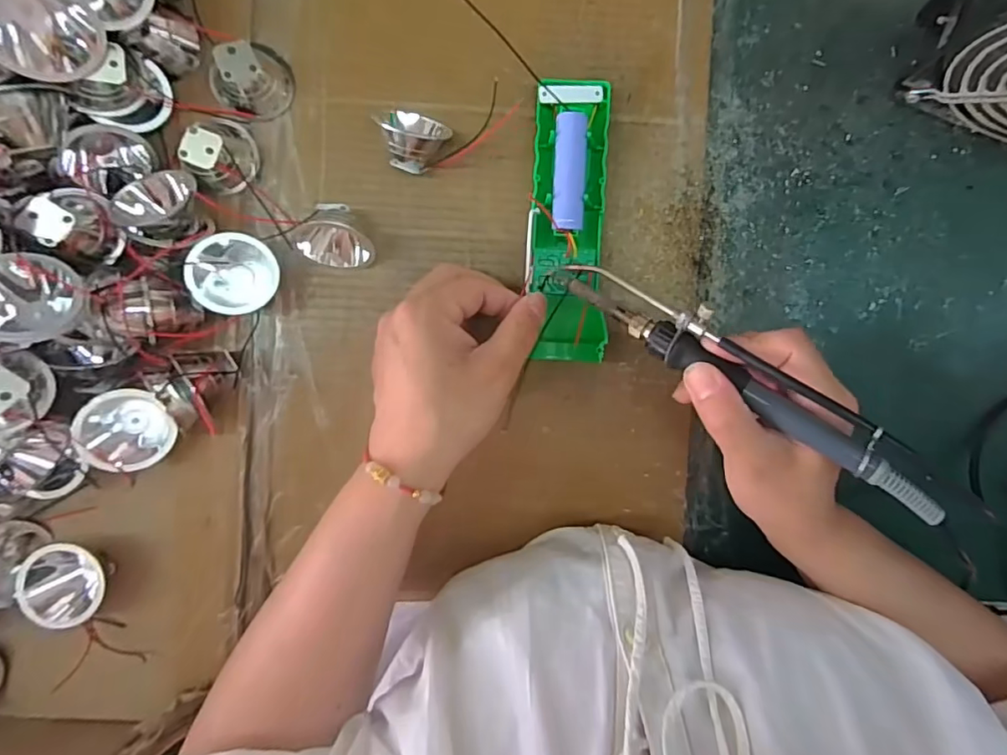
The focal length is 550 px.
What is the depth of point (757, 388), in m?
0.251
